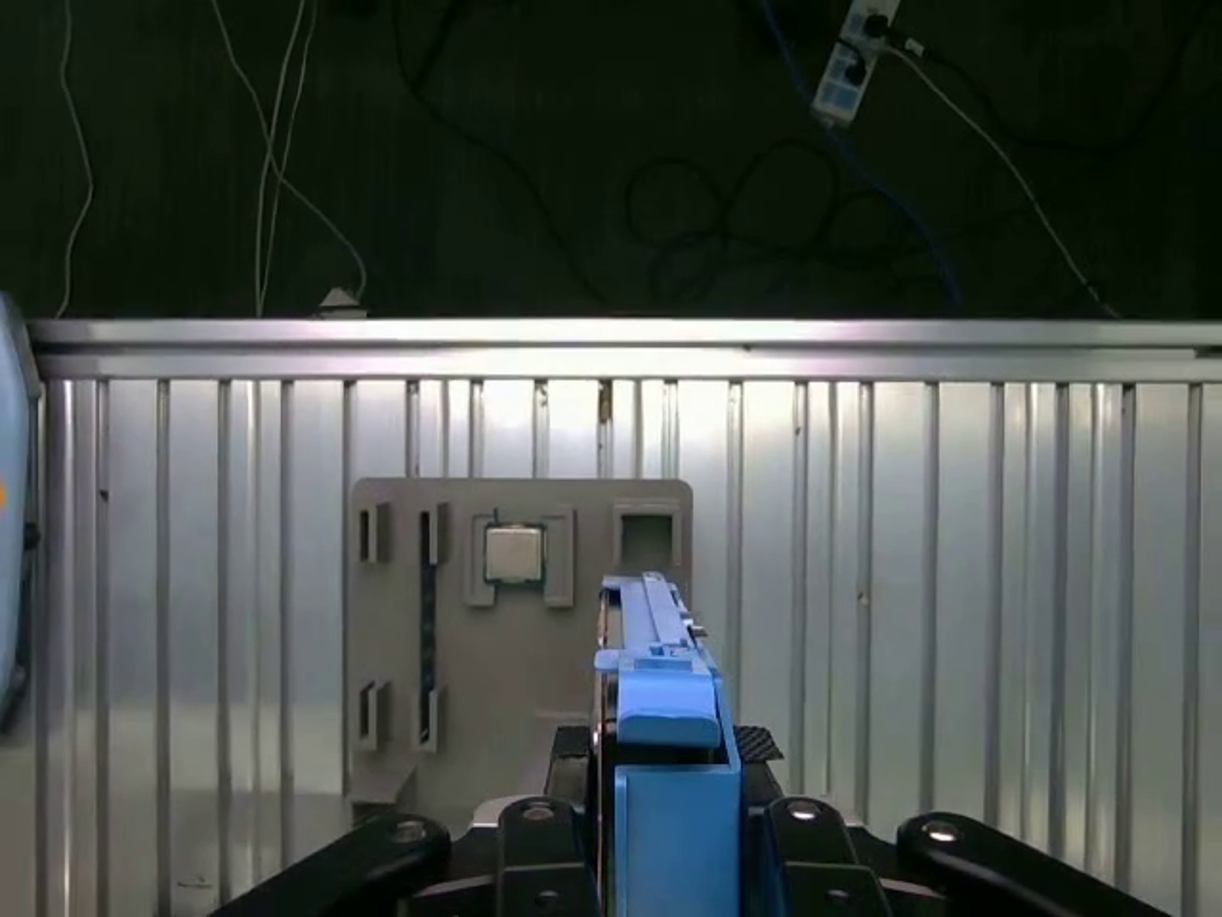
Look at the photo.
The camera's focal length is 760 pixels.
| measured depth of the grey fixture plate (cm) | 46.0 |
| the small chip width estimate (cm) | 3.5 |
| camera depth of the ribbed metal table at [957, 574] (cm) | 46.0 |
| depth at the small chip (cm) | 44.7 |
